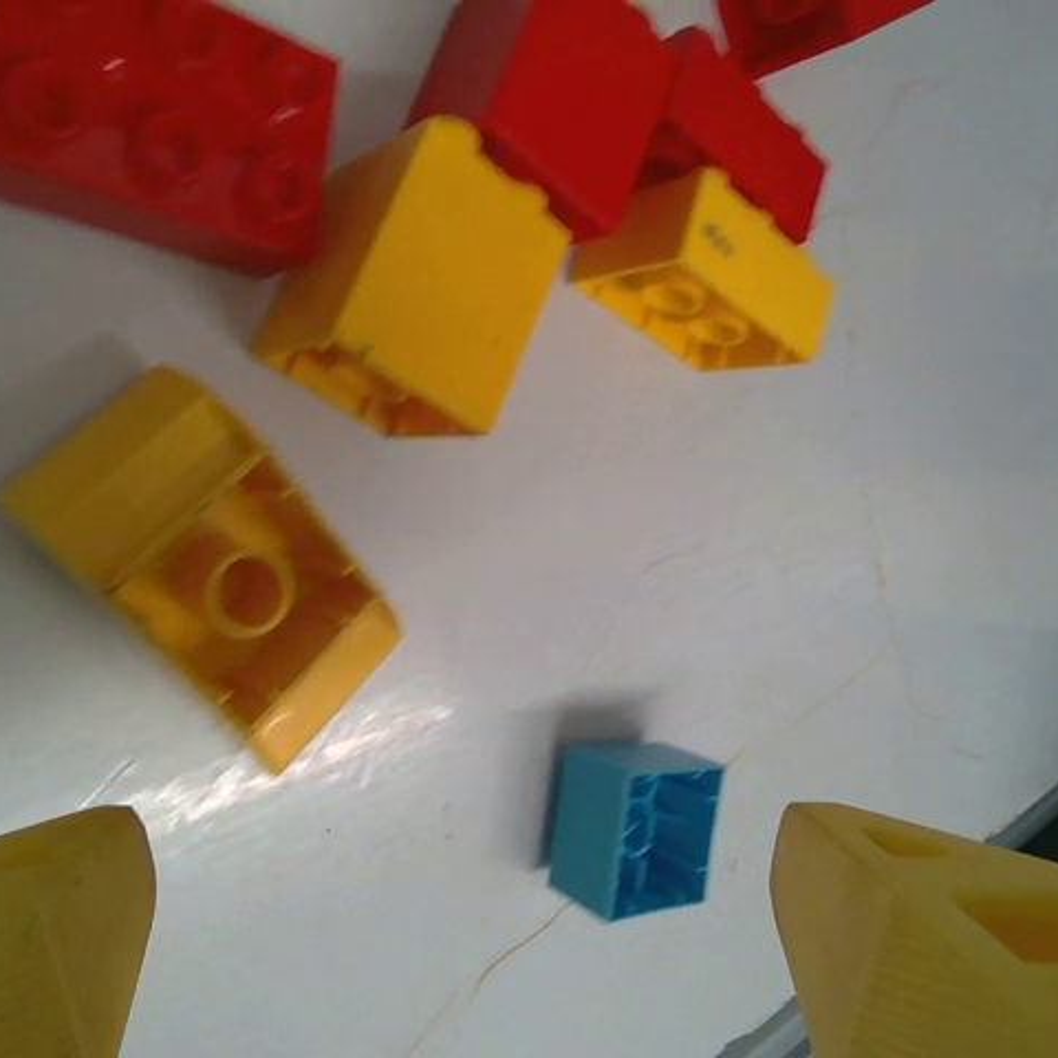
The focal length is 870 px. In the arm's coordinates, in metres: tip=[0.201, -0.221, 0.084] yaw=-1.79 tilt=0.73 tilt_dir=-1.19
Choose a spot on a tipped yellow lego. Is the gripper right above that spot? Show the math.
Tipped yellow lego: pixel (203, 563)
Spot straight below the gripper: (271, 741)
Gap right in the picture ≈ -0.009 m
Gap up in the picture ≈ 0.028 m
Picture right, in the arm's axes = (cos(yaw), sin(yaw)) = (cos(-1.79), sin(-1.79)) = (-0.217, -0.976)
Picture up, in the arm's axes = (-sin(yaw), cos(yaw)) = (0.976, -0.217)
Move = gap right × picture right + gap up × picture up = -0.009 × (-0.217, -0.976) + 0.028 × (0.976, -0.217) = (0.029, 0.003) m
Goal = tip + move = (0.201, -0.221) + (0.029, 0.003) = (0.230, -0.218) m
Distance to move = √(0.029² + 0.003²) = 0.029 m
Lined up (within 0.02 m)? 0.029 ≥ 0.02, so no
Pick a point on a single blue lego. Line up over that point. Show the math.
Single blue lego: pixel (633, 827)
Spot straight below the gripper: (271, 741)
Gap right in the picture ≈ 0.090 m
Gap up in the picture ≈ -0.039 m
Picture right, in the arm's axes = (cos(yaw), sin(yaw)) = (cos(-1.79), sin(-1.79)) = (-0.217, -0.976)
Picture up, in the arm's axes = (-sin(yaw), cos(yaw)) = (0.976, -0.217)
Move = gap right × picture right + gap up × picture up = 0.090 × (-0.217, -0.976) + (-0.039) × (0.976, -0.217) = (-0.058, -0.079) m
Goal = tip + move = (0.201, -0.221) + (-0.058, -0.079) = (0.143, -0.300) m
Distance to move = √((-0.058)² + (-0.079)²) = 0.098 m
Lined up before moving (within 0.02 m)? 0.098 ≥ 0.02, so no
